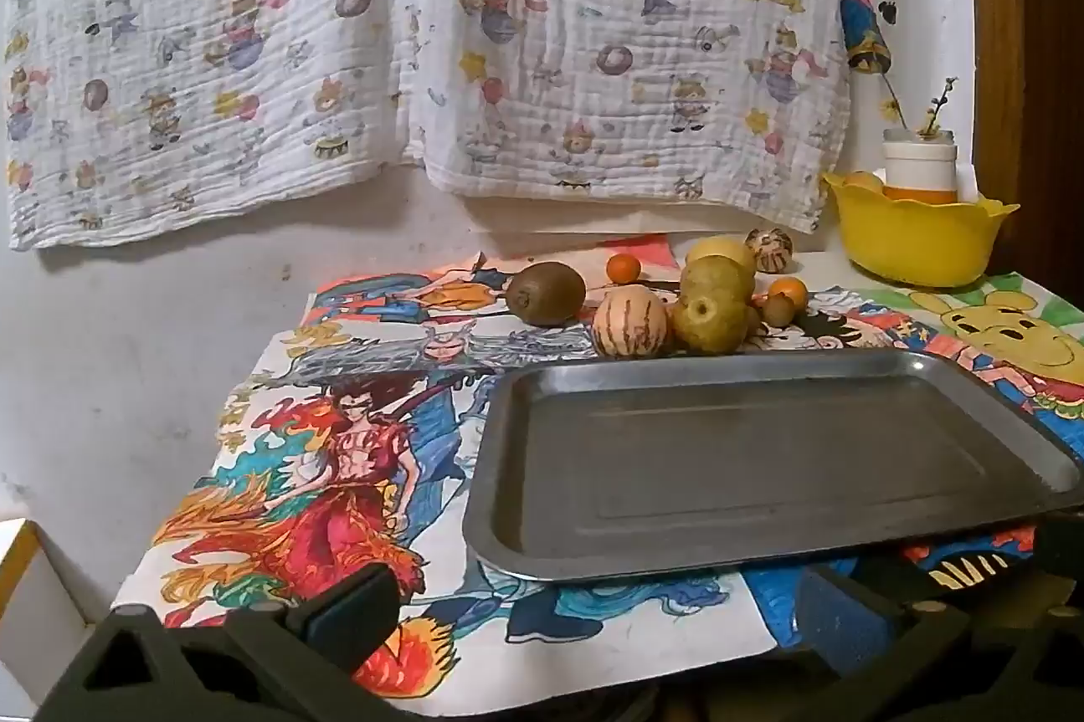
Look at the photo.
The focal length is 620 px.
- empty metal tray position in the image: <759, 549>
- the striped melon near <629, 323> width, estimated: 5.0 cm
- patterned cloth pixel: <424, 23>
